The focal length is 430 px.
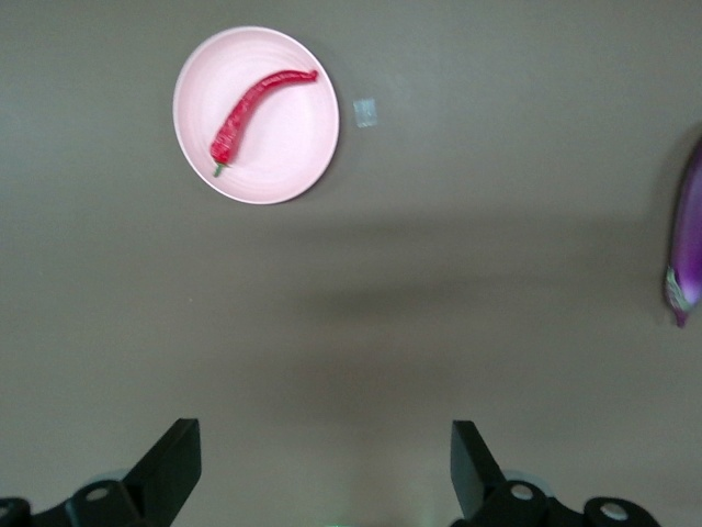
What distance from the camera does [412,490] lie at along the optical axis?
0.65 meters

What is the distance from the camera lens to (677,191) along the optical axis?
1.643 ft

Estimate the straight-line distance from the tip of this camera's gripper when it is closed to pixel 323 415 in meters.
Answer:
0.49

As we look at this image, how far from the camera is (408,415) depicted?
0.62 m

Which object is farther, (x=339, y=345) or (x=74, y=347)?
(x=74, y=347)

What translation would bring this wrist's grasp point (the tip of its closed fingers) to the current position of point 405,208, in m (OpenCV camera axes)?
(0.074, -0.138, 0.371)

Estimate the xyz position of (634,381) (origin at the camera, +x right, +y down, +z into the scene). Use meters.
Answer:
(0.380, 0.153, 0.571)

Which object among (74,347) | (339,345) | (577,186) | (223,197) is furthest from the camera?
(74,347)

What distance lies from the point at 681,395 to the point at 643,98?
0.39 meters

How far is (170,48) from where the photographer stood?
50.9cm

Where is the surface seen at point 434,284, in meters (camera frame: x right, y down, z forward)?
(0.106, 0.022, 0.559)

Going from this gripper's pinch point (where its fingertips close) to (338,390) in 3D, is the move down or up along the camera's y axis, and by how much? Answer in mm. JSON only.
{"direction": "down", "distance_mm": 114}

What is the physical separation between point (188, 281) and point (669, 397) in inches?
26.72

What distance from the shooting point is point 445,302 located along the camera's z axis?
56.4 centimetres

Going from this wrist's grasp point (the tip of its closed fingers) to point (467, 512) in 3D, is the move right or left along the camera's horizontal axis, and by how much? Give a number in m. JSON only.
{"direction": "right", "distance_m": 0.044}

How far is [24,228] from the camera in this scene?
590 mm

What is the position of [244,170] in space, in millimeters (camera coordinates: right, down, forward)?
(-140, -123, 538)

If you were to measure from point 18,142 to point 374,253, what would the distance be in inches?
19.41

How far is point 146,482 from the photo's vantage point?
0.11 metres

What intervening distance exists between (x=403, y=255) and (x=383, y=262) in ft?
0.09

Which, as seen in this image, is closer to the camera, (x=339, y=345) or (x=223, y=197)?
(x=223, y=197)

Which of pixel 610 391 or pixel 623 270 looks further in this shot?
pixel 610 391

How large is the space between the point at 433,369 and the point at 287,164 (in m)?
0.34

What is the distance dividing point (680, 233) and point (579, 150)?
151 millimetres

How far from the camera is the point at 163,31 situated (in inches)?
19.83

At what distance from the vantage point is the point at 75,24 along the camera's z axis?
1.674 feet

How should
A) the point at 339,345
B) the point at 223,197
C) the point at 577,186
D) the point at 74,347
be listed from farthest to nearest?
the point at 74,347
the point at 339,345
the point at 223,197
the point at 577,186
